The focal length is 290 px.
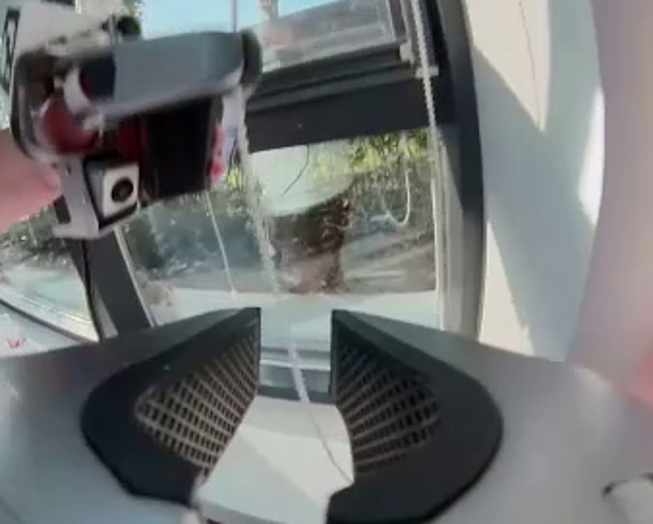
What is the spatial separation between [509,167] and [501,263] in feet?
0.417

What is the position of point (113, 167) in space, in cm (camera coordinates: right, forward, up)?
(-12.9, 14.2, 5.0)

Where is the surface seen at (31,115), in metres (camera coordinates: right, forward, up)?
(-0.163, 0.100, 0.068)

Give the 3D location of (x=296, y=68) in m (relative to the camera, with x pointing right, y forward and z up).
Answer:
(-0.041, 0.369, 0.286)

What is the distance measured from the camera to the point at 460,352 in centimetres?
8.4

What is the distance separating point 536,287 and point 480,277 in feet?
0.700

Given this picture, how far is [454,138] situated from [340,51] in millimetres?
214

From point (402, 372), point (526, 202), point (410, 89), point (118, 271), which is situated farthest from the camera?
point (118, 271)

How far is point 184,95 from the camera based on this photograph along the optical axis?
9.4 centimetres

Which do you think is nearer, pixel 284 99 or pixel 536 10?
pixel 536 10

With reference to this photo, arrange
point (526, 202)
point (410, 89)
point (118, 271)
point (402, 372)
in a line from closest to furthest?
point (402, 372)
point (526, 202)
point (410, 89)
point (118, 271)

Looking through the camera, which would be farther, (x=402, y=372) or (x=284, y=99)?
(x=284, y=99)

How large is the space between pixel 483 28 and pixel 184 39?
32.8 centimetres

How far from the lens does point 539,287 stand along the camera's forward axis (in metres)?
0.247

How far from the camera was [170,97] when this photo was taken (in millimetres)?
95

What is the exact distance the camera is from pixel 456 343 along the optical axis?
0.089m

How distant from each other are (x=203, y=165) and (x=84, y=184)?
7.6cm

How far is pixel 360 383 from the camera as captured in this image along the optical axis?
0.104m

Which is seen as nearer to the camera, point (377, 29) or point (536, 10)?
point (536, 10)

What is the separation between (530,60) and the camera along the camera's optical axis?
0.573ft

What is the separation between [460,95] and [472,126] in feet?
0.149

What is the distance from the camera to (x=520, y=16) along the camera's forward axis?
160 mm

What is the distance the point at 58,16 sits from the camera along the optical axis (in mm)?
85
